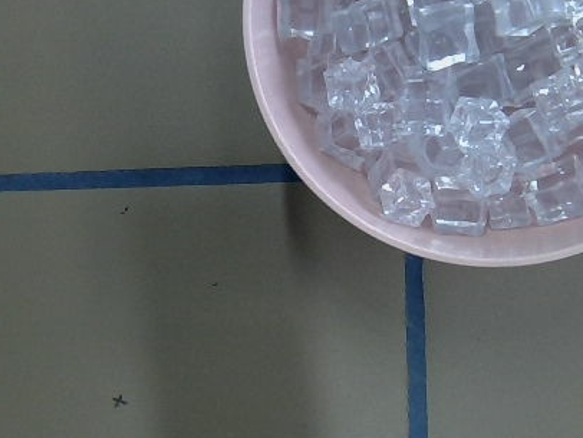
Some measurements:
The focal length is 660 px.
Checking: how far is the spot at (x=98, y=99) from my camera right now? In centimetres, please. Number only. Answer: 38.1
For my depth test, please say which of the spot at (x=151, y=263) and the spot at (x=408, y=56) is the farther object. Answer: spot at (x=151, y=263)
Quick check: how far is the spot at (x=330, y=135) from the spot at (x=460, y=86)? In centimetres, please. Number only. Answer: 6.2
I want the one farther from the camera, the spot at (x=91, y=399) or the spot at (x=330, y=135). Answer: spot at (x=91, y=399)
